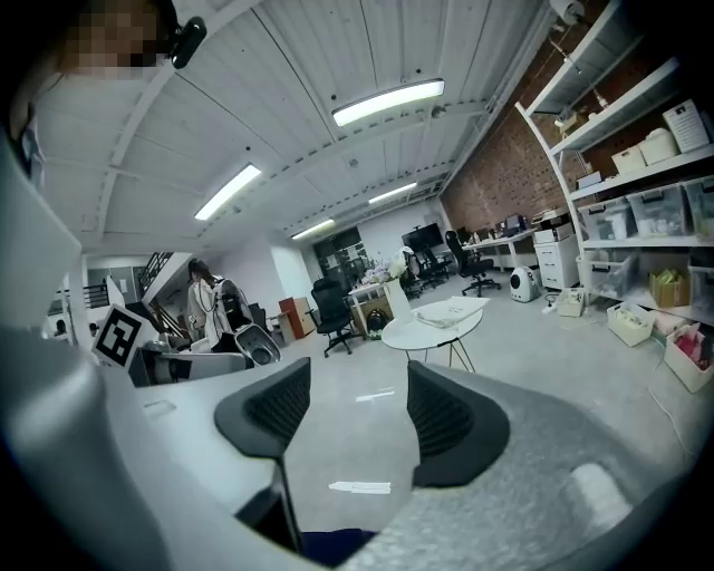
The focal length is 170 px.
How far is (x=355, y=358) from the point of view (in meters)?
2.018

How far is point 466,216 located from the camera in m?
3.794

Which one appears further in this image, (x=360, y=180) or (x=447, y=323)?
(x=360, y=180)

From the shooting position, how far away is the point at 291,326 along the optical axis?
390.1cm

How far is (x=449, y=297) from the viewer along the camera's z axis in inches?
116.16

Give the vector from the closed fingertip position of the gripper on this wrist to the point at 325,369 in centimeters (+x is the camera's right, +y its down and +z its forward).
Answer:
(-36.9, 108.2, 187.3)

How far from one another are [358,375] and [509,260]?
343.6 centimetres

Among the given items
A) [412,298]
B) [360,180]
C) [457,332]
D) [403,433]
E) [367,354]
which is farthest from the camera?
[412,298]

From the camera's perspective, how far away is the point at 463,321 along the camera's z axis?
604 millimetres

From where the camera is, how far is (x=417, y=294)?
3837 mm

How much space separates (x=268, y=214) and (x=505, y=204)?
468.7 centimetres

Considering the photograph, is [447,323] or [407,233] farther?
[407,233]

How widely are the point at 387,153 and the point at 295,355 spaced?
4028mm

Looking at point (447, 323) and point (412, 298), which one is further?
point (412, 298)

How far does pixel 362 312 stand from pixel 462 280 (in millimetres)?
2711

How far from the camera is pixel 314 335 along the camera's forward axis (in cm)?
377.5

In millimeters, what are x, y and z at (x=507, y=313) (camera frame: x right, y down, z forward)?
(1710, 383, 1515)

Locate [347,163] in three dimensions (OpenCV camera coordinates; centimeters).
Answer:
(-13.2, -205.4, 264.5)

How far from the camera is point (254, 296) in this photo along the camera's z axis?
4.062 meters

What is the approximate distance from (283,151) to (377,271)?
2264 mm

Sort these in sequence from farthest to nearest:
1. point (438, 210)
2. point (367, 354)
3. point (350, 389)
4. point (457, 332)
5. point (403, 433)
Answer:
point (438, 210), point (367, 354), point (350, 389), point (403, 433), point (457, 332)

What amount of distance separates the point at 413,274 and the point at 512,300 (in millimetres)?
2274

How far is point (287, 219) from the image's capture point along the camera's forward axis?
3.950 m

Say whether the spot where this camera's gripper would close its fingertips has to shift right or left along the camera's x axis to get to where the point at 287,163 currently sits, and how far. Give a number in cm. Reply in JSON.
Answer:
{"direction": "left", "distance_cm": 100.0}

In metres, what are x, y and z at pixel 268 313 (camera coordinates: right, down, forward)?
(-2.221, 0.872, 4.032)

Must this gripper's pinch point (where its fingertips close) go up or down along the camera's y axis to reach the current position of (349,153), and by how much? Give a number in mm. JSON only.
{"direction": "up", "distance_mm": 2124}

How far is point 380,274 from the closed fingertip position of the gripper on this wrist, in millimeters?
733
